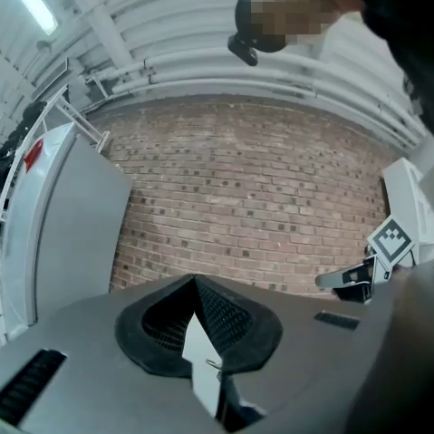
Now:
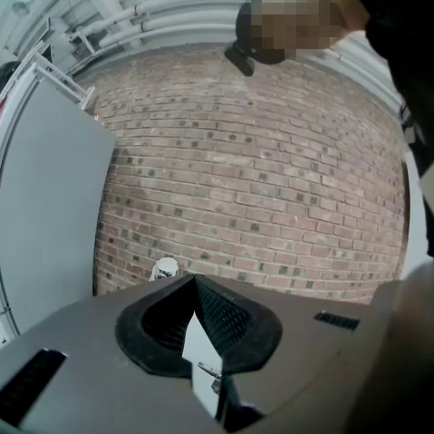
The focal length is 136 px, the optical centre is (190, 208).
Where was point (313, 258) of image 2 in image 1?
[297, 276]
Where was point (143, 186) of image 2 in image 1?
[155, 222]
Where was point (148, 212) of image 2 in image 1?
[159, 243]
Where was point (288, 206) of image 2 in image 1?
[272, 235]
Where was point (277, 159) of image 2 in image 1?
[261, 198]
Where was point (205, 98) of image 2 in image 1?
[203, 150]
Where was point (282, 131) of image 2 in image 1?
[264, 175]
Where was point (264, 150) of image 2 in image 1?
[250, 192]
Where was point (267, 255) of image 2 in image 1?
[257, 276]
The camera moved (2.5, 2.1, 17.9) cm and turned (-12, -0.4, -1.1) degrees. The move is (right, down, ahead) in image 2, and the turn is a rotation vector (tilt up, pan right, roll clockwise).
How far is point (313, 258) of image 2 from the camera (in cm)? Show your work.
In image 1: (297, 276)
Lens distortion: too large to triangulate
Estimated depth: about 50.5 cm
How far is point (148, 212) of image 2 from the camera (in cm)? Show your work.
In image 1: (159, 243)
Lens distortion: small
Without the rotation = (159, 243) rotated by (12, 0.4, 1.1) degrees = (161, 213)
Shift in x = 161 - 148 = 13 px
Pixels from centre = 161 - 190 = -29 px
Depth = (focal length * move right - pixels from centre * move ahead) / shift = (136 * 2.5 - (-29) * 17.9) / 13 = (340 - (-519.1)) / 13 = 859.1 / 13 = 66.1 cm
